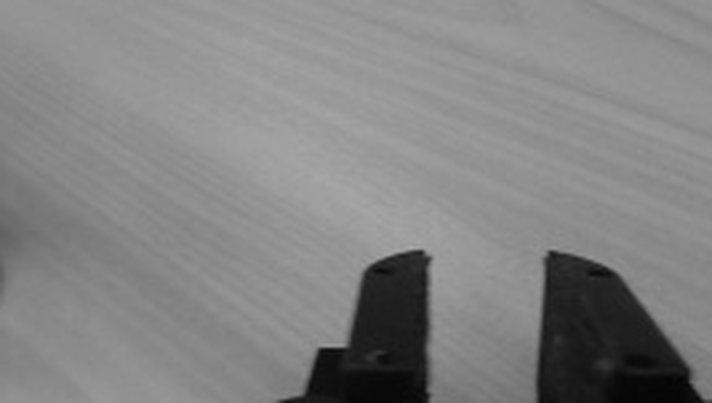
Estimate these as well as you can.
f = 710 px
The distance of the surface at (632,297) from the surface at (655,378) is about 16 millimeters.
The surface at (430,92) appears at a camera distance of 171 millimeters.
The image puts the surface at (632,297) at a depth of 81 millimeters.
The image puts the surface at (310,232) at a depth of 155 millimeters.
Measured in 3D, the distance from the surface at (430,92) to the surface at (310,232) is 46 millimeters.
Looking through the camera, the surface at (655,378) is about 67 millimeters away.
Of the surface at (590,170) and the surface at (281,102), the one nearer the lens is the surface at (590,170).
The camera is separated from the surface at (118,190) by 172 millimeters.
